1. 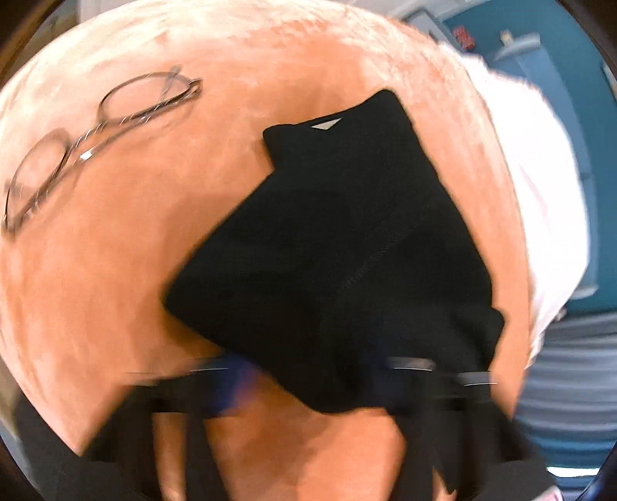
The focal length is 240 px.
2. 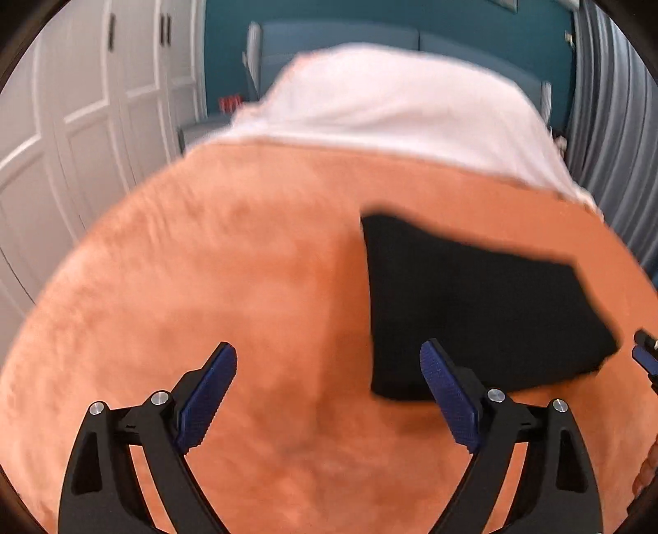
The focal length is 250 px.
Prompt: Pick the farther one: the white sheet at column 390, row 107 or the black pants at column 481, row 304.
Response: white sheet

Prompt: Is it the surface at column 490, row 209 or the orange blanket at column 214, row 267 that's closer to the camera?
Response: orange blanket at column 214, row 267

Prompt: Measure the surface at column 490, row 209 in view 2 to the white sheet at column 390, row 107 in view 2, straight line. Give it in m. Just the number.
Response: 0.46

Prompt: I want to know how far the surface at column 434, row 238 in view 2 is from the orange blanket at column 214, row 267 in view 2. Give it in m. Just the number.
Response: 0.26

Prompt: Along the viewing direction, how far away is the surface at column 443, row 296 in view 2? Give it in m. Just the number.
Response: 0.21

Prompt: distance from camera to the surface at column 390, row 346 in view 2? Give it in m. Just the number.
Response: 0.18

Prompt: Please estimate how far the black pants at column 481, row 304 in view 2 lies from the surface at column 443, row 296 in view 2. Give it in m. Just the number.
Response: 0.04

